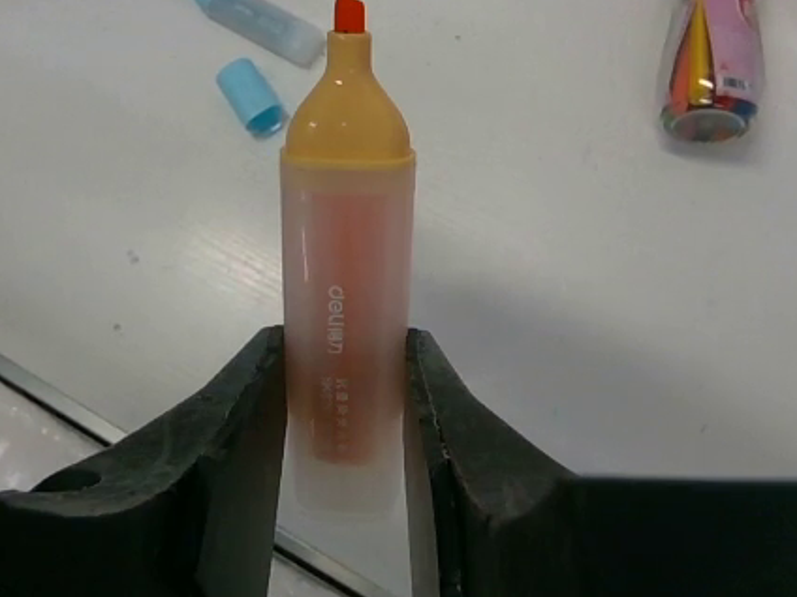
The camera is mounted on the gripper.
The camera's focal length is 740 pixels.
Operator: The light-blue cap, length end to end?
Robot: End to end, the light-blue cap spans about 2in.
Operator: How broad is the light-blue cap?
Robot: The width across the light-blue cap works out to 1in.
